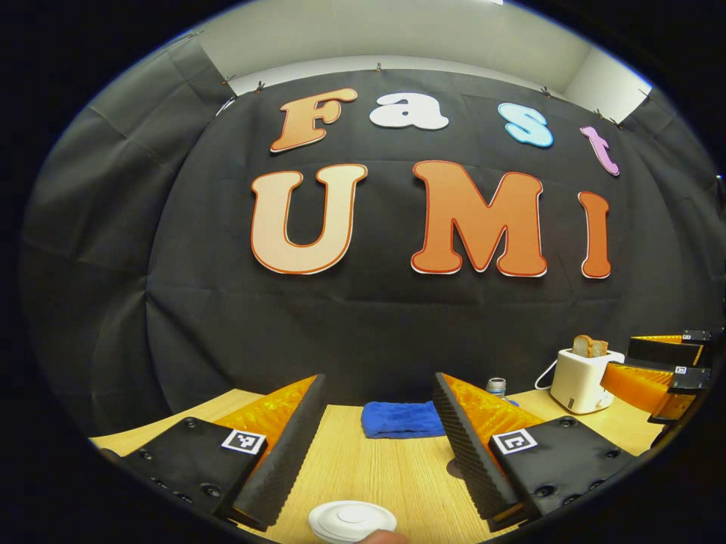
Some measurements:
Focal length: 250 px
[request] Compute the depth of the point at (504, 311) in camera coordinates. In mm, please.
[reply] 509 mm.
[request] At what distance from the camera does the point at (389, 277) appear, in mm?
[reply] 547 mm.
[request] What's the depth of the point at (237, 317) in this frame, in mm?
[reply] 576 mm.
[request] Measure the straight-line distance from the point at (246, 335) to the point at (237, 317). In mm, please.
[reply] 58 mm.
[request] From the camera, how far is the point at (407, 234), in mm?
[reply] 545 mm.
